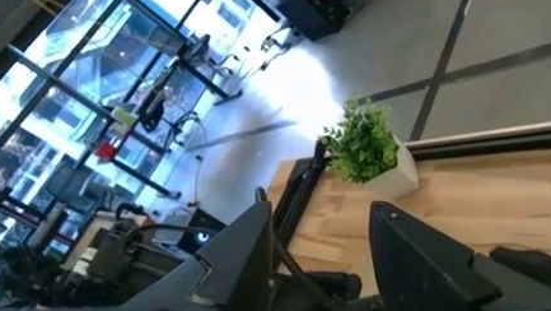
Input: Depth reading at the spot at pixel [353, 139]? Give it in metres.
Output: 0.57 m
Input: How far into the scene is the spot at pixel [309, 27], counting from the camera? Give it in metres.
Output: 3.63 m
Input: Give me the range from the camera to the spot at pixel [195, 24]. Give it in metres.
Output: 4.60 m
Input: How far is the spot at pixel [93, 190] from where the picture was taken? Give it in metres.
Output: 4.04 m
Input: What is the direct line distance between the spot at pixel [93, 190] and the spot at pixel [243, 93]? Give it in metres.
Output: 1.78 m
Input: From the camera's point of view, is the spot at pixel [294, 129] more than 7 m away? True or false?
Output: False
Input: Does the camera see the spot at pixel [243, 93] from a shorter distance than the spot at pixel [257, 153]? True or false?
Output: False
